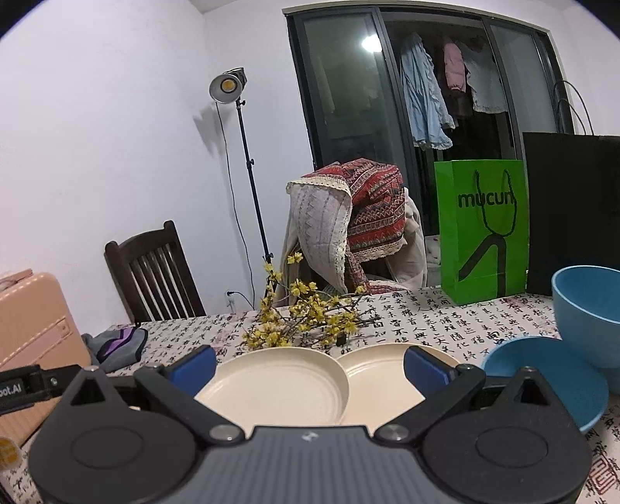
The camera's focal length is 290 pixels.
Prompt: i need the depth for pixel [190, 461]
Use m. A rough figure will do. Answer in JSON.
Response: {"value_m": 0.04}

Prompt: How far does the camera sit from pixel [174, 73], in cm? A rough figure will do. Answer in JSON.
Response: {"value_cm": 114}

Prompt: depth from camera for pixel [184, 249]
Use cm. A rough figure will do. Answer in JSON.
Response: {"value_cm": 124}

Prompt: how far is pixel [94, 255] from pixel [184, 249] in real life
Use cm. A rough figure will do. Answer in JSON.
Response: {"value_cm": 56}

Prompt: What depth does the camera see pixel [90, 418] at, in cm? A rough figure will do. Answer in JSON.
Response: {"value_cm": 5}

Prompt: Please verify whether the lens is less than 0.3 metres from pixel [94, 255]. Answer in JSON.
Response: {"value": false}

